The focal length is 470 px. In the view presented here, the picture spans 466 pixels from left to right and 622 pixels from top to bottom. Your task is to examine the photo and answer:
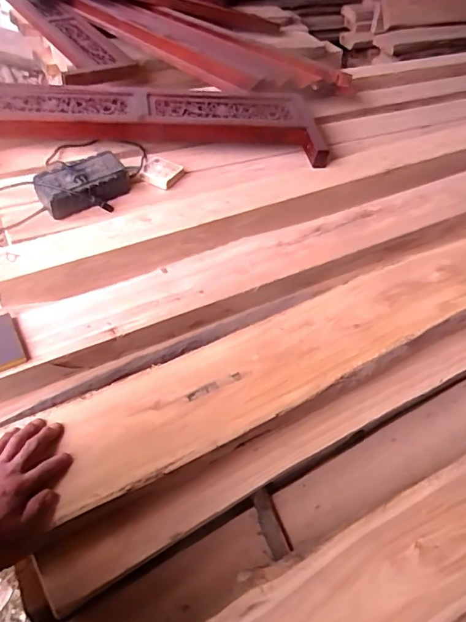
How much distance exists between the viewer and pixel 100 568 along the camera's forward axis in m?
0.613

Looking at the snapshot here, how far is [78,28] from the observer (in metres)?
2.266

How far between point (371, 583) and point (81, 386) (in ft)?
1.760

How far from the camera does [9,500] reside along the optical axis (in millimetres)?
577

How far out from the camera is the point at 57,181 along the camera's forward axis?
1100 mm

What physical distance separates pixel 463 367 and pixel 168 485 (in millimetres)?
575

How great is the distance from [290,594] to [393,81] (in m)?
1.872

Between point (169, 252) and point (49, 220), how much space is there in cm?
30.1

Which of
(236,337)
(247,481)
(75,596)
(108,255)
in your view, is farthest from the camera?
(108,255)

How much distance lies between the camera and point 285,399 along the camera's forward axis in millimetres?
739

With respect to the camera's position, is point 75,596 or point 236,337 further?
point 236,337

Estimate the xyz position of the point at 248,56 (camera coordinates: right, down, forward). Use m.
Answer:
(0.056, -0.907, 1.680)

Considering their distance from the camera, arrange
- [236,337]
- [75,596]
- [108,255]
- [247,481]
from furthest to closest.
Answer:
[108,255], [236,337], [247,481], [75,596]

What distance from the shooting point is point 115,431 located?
68.6 centimetres

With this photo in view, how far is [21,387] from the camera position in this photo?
75.7cm

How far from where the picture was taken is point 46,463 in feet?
2.069

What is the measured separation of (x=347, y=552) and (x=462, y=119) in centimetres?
160.0

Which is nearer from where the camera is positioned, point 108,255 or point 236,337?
point 236,337

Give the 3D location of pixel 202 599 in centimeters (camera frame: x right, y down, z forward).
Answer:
(-4.5, 42.3, 69.0)

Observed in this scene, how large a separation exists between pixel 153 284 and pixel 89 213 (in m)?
0.390

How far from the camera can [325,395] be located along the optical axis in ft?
2.525

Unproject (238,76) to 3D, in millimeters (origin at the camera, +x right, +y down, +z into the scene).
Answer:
(20, -806, 1618)

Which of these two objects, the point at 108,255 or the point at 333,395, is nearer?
the point at 333,395
